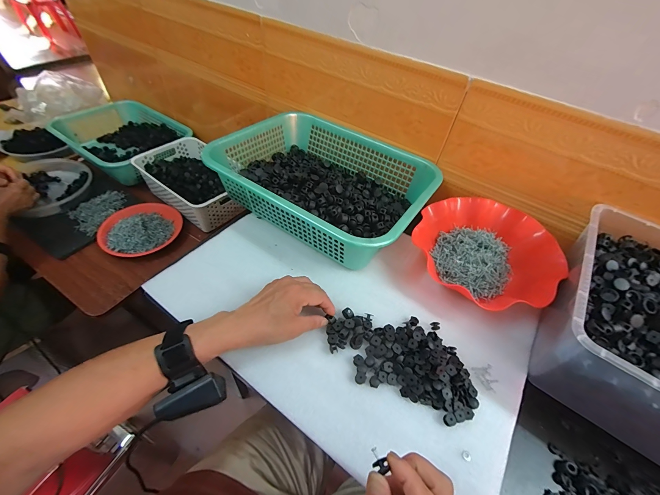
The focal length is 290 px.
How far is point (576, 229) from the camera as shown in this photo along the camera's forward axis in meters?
0.492

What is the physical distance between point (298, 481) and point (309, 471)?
2.3 centimetres

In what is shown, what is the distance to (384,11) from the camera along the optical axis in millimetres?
499

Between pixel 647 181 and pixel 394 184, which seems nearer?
pixel 647 181

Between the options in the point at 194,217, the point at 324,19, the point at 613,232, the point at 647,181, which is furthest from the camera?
the point at 194,217

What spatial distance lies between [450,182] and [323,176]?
0.859 feet

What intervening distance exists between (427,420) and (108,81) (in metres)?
1.816

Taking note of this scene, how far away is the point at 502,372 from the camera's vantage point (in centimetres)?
39.7

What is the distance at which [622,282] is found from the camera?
0.363 metres

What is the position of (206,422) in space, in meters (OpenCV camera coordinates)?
(-0.433, 0.613, 1.016)

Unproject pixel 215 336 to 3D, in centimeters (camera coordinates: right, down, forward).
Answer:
(-13.4, 10.4, 33.8)

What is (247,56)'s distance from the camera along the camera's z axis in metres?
0.698

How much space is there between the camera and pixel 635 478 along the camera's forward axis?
0.337 meters

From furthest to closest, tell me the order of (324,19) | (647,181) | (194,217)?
1. (194,217)
2. (324,19)
3. (647,181)

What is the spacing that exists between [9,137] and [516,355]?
63.74 inches

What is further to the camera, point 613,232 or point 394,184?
point 394,184

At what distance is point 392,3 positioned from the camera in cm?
48.9

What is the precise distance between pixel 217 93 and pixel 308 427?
3.784ft

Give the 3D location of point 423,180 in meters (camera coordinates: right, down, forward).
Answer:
(0.190, -0.136, 0.590)

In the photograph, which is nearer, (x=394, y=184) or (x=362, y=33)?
(x=362, y=33)

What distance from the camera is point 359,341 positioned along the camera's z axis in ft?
1.319

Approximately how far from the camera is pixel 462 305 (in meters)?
0.468

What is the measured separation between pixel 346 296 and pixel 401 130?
1.175 feet
